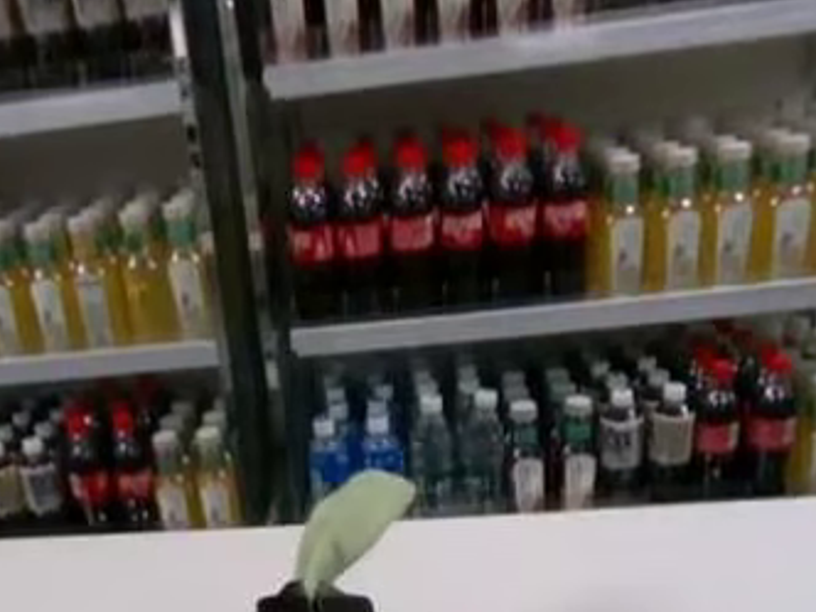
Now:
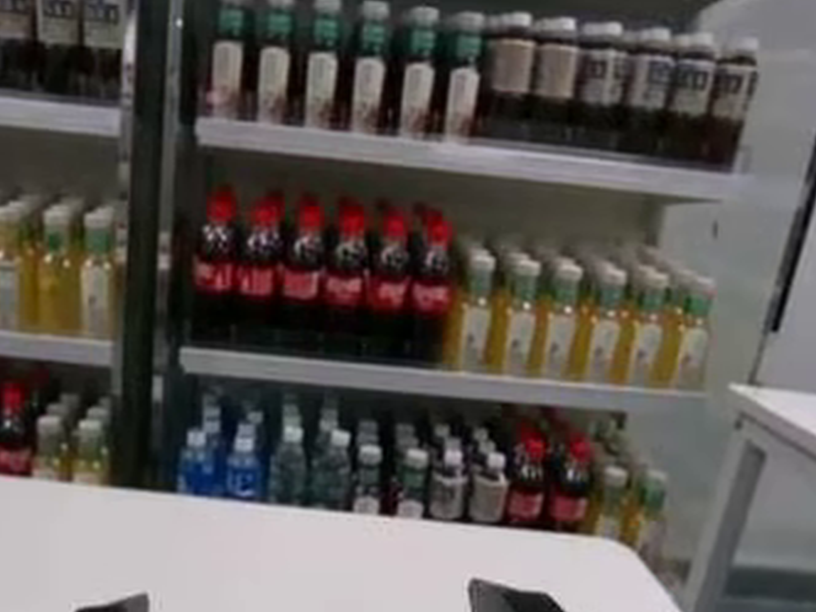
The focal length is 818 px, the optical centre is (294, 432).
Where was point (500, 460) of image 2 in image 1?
[679, 391]
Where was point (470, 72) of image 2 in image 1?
out of view
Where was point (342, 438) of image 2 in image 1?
[488, 398]
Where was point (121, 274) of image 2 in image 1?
[211, 262]
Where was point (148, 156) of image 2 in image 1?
[218, 125]
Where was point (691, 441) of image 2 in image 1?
out of view
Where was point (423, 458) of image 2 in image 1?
[586, 404]
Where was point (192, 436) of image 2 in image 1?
[319, 425]
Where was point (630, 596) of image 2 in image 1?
out of view
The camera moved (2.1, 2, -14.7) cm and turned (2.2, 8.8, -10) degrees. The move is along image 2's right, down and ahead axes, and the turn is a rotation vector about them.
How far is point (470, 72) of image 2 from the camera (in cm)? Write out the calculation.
Same point in image 1: out of view, so can't triangulate
Estimated depth ≈ 123.6 cm
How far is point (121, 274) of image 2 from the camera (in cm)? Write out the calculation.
Same point in image 1: (211, 262)
Lens distortion: small
Without the rotation = (211, 262) rotated by (-2.2, -8.8, 10) degrees = (112, 268)
Parallax in x = 112 − 121 = -9 px, too small to triangulate
Estimated depth ≈ 121.4 cm
